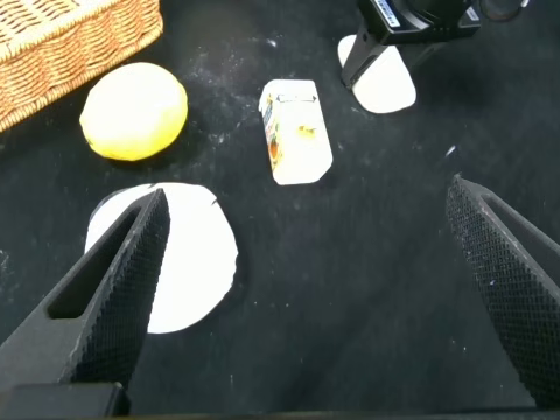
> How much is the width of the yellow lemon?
Approx. 3.1 inches
